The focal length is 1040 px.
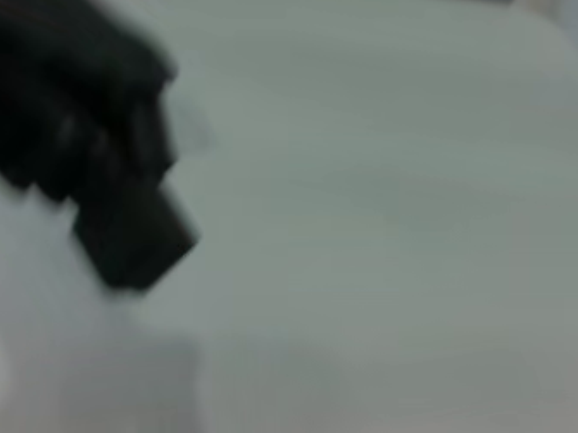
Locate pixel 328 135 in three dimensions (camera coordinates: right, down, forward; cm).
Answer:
(2.2, -4.4, 56.6)

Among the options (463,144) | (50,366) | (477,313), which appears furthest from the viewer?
(463,144)

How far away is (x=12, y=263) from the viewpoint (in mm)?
433

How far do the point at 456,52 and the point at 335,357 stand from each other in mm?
307

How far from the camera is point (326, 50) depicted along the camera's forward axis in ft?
2.093

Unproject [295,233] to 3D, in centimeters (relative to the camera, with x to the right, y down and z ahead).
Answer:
(0.3, 0.8, 49.4)

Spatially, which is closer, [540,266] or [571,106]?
[540,266]

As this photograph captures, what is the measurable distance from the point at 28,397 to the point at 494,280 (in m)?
0.229

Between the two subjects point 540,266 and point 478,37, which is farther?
point 478,37

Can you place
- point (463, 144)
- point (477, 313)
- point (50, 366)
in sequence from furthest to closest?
point (463, 144)
point (477, 313)
point (50, 366)

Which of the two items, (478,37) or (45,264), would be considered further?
(478,37)

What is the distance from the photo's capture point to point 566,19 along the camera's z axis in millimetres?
728

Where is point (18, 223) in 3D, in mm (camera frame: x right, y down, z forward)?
(-116, 3, 452)

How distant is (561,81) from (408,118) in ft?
0.459

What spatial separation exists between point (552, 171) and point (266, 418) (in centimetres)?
27.0

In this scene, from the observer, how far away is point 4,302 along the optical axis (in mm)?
415

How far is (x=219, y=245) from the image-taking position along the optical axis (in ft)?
1.554

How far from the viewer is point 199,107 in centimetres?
55.5

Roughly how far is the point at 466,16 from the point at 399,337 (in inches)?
13.29

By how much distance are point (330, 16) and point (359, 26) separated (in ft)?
0.066

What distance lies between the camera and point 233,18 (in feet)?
2.094

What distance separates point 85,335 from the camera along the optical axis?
0.412 metres

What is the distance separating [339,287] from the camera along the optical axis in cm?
47.2
